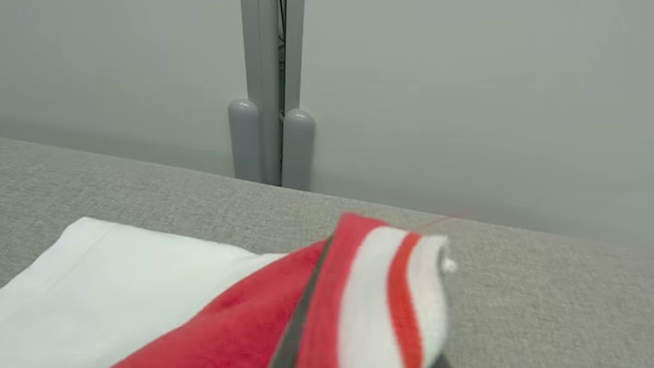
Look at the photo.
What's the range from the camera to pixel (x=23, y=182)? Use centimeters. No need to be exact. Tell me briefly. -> Approximately 26 centimeters.
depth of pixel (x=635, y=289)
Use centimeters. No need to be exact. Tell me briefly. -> Maybe 24 centimeters.
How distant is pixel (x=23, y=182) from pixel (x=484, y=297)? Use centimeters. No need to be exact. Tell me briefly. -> That's roughly 28 centimeters.
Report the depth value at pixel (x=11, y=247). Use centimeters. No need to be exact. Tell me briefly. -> Approximately 22 centimeters.
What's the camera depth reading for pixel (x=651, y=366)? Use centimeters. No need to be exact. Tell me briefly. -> Looks like 20 centimeters.
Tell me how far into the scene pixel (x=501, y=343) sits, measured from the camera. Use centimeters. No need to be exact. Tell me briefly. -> Estimated at 20 centimeters.
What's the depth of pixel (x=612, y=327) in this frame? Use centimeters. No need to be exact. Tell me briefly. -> It's about 22 centimeters away.
